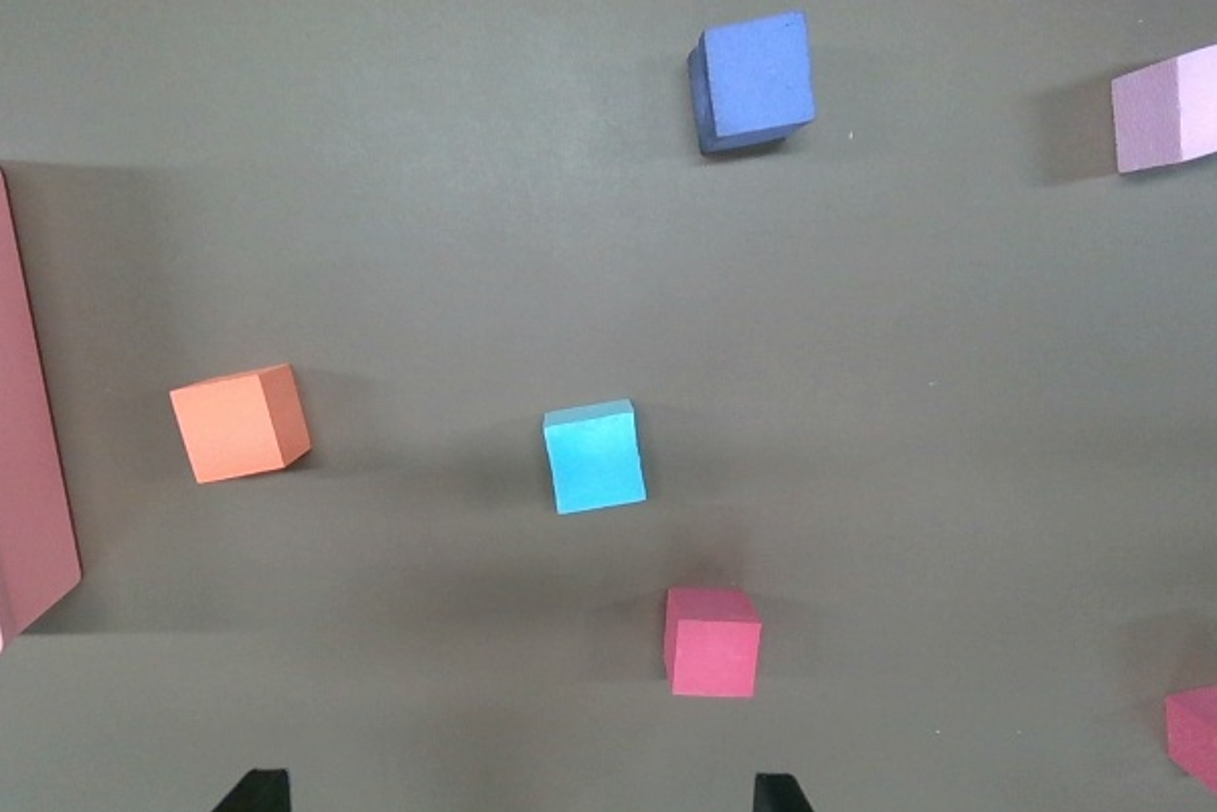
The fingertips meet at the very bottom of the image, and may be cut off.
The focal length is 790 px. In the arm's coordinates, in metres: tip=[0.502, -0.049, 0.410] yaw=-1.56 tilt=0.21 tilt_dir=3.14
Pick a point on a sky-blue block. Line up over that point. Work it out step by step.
Sky-blue block: pixel (594, 450)
Going straight down, the gripper lands at: (560, 428)
Gap right in the image ≈ 0.022 m
Gap up in the image ≈ -0.015 m
Image right, in the arm's axes = (cos(yaw), sin(yaw)) = (cos(-1.56), sin(-1.56)) = (0.011, -1.000)
Image up, in the arm's axes = (-sin(yaw), cos(yaw)) = (1.000, 0.011)
Move = gap right * image right + gap up * image up = 0.022 * (0.011, -1.000) + (-0.015) * (1.000, 0.011) = (-0.015, -0.022) m
Target = tip + move = (0.502, -0.049) + (-0.015, -0.022) = (0.487, -0.071) m
Distance to move = sqrt((-0.015)^2 + (-0.022)^2) = 0.027 m
Lined up before moving (within 0.02 m)? 0.027 >= 0.02, so no
